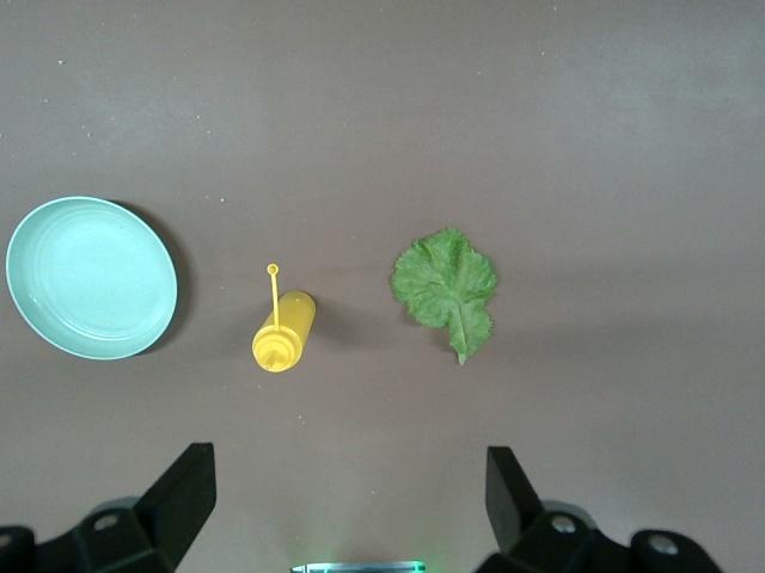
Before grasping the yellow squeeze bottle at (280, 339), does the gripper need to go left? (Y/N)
Y.
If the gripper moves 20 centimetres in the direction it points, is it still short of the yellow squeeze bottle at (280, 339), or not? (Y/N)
Y.
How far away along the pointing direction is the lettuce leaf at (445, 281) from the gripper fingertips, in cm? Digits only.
40.0
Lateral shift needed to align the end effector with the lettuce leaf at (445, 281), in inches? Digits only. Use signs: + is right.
+3.4
